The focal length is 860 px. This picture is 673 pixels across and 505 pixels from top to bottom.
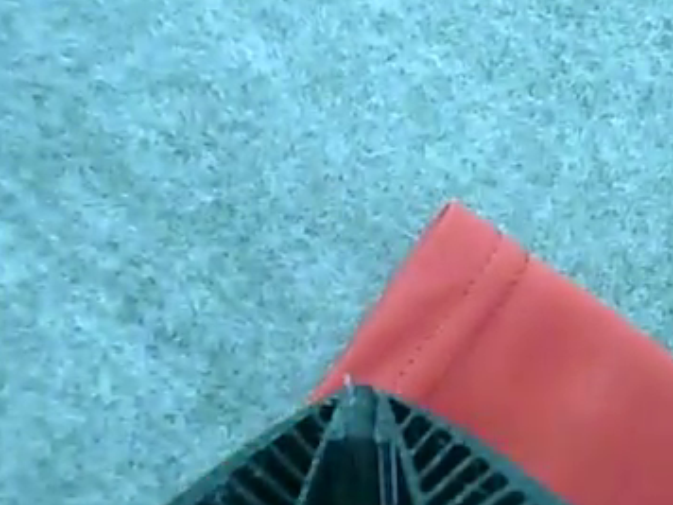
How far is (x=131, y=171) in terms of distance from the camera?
6.56 inches

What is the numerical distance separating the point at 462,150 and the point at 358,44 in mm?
31

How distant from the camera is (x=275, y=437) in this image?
4.59 inches

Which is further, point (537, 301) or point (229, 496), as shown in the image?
point (537, 301)

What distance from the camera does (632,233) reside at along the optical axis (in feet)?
0.58

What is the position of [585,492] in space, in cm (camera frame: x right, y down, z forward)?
(4.4, 4.3, 15.0)

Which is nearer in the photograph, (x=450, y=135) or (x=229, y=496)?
(x=229, y=496)

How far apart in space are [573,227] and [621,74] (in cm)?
3.8

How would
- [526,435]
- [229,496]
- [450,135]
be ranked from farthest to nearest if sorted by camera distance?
[450,135] > [526,435] > [229,496]

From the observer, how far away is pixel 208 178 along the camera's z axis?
0.551ft

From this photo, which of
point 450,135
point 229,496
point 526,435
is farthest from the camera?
point 450,135

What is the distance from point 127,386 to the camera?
0.513ft

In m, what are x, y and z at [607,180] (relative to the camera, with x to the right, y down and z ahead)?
(0.057, -0.015, 0.178)

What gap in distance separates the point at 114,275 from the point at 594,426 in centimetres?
9.1

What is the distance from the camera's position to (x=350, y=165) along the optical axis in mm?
172

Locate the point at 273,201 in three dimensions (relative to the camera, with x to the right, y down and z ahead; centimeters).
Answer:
(-1.2, -1.0, 16.8)

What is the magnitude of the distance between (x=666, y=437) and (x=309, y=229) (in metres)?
0.08

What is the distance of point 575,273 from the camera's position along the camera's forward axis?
17.2 centimetres

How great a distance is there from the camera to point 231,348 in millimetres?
160

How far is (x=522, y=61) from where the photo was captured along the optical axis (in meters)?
0.18

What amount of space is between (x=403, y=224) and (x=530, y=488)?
0.258 ft

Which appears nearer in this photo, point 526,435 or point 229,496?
point 229,496
